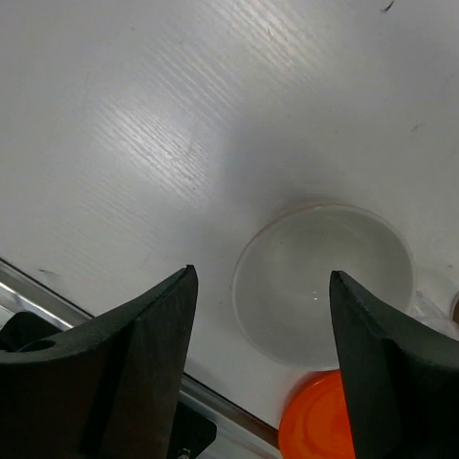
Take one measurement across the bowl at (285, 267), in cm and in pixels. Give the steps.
True size: about 11.5 cm
Edge pixels: (249, 340), (389, 224)
Size in the image = sqrt((389 - 249)^2 + (340 - 224)^2) = 182 px
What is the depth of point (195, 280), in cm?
15.2
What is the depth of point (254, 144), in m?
0.26
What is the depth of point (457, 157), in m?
0.27
